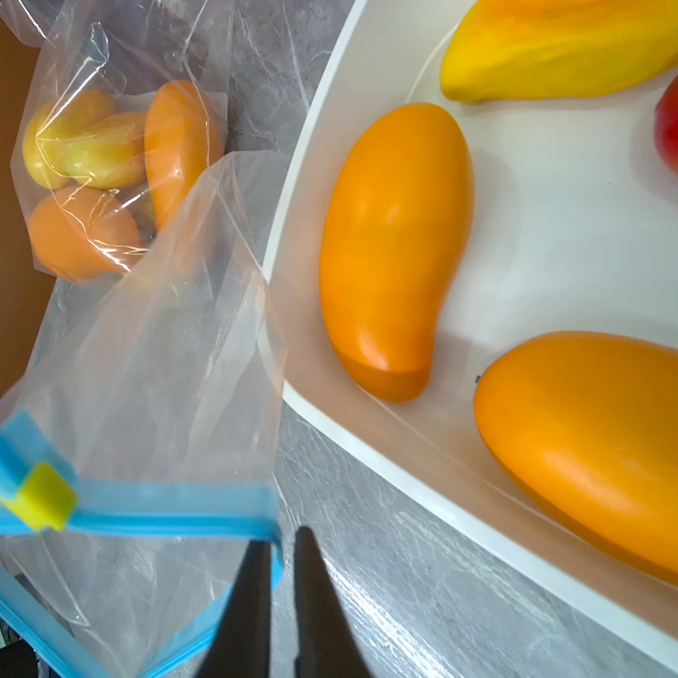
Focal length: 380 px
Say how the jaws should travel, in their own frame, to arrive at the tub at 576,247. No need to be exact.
Right 16 cm, then up 3 cm, then forward 14 cm
